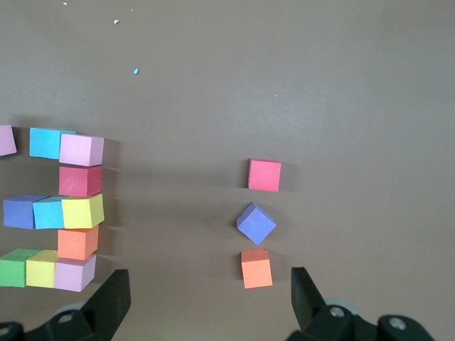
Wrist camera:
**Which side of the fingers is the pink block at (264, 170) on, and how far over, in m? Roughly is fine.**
right by 0.09 m

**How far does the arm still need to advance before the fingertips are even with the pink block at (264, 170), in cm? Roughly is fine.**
39 cm

